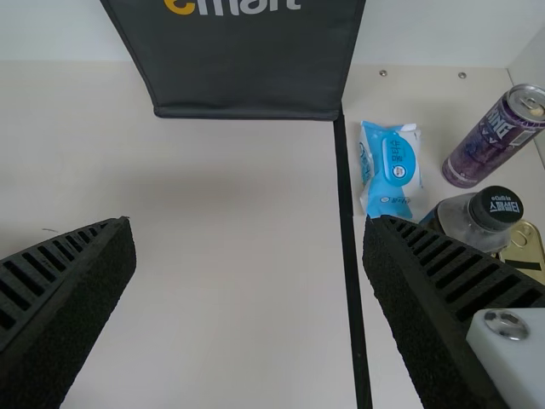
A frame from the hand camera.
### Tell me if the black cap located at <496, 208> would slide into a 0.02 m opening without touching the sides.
No

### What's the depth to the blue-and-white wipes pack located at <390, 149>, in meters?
0.446 m

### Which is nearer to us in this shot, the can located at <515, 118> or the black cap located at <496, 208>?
The black cap

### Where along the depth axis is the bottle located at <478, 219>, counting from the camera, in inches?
12.0 in

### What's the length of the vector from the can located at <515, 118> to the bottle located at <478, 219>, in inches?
5.5 in

